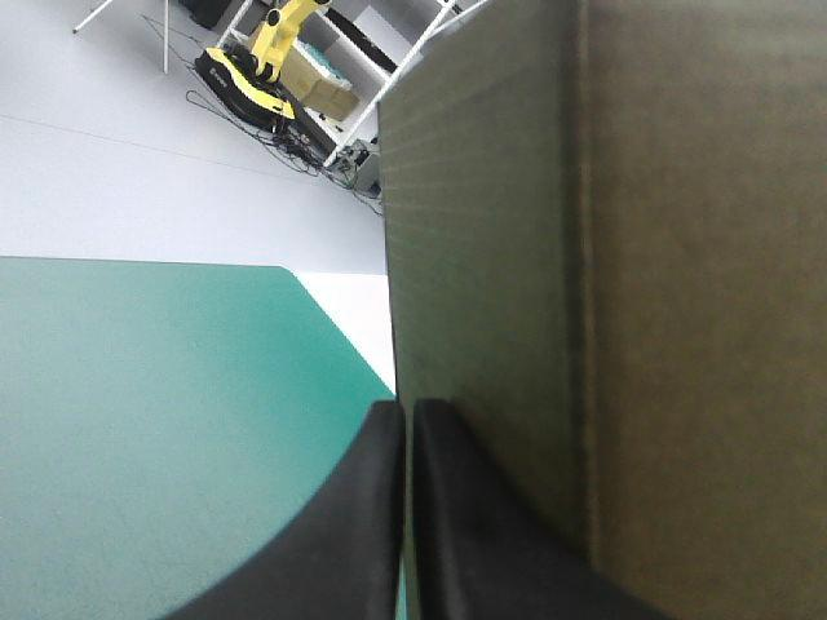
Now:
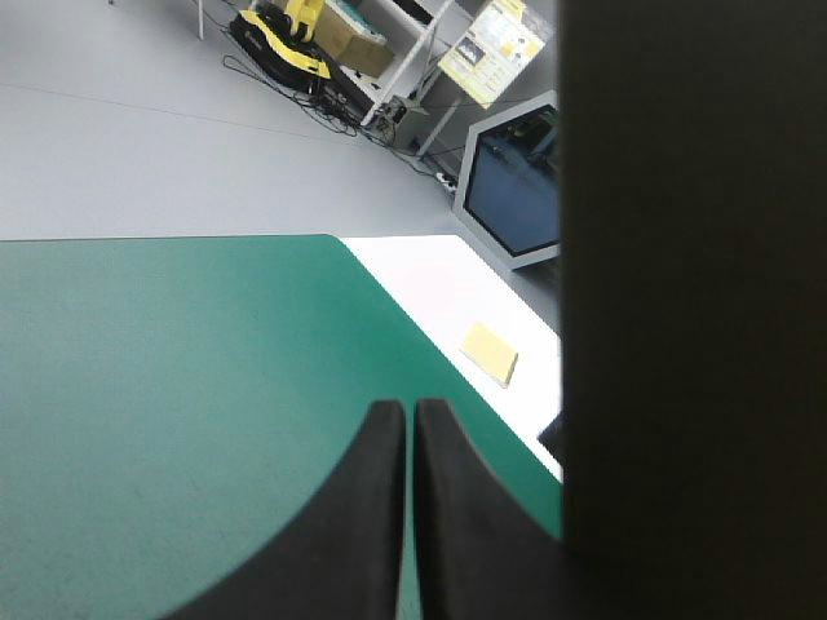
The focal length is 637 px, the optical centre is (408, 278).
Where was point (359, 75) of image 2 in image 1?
[323, 117]
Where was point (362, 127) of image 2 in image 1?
[324, 168]
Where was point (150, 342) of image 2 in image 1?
[83, 363]
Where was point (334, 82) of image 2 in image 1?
[298, 122]
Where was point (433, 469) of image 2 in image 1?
on the gripper
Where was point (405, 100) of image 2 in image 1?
[367, 144]
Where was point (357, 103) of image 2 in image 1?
[320, 145]
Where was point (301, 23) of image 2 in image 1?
[267, 64]
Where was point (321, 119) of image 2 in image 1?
[283, 158]
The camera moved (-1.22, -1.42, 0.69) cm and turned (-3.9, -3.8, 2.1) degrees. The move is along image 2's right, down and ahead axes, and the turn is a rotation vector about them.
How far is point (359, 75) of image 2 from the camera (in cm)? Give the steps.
Same point in image 1: (323, 117)
Lens distortion: small
Without the rotation = (323, 117) rotated by (3.9, 3.8, -2.1) degrees = (358, 74)
Parallax in x = 358 - 359 = -1 px, too small to triangulate
Depth ≈ 473.6 cm
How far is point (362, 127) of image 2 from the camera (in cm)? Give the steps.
Same point in image 1: (324, 168)
Lens distortion: small
Without the rotation = (324, 168) rotated by (3.9, 3.8, -2.1) degrees = (361, 126)
Parallax in x = 361 - 362 = -1 px, too small to triangulate
Depth ≈ 446.6 cm
